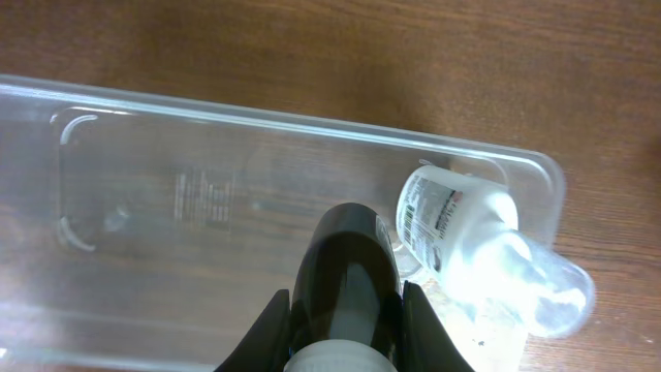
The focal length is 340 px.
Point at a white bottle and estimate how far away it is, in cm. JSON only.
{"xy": [490, 265], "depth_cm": 14.2}
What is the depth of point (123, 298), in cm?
26.5
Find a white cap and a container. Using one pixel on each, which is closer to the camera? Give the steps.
White cap: pixel (345, 355), depth ≈ 6.8 cm
Container: pixel (168, 192), depth ≈ 25.1 cm
Compare the depths: 6.8 < 25.1
Closer to the camera: white cap
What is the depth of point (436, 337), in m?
0.066
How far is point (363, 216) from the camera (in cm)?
11.5
